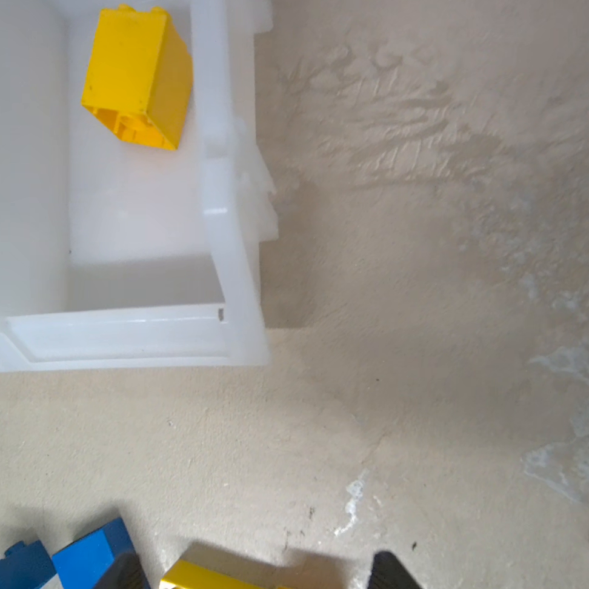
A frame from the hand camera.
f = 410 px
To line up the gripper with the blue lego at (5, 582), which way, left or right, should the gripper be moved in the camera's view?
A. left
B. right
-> A
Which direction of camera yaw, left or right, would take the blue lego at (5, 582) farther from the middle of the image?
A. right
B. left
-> A
